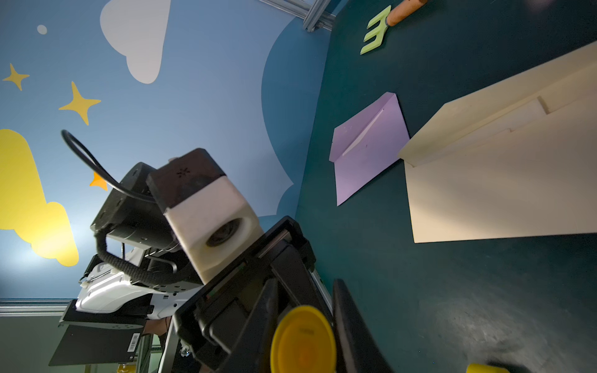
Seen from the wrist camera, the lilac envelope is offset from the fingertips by 0.129 meters right.
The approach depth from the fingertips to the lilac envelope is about 0.325 meters.
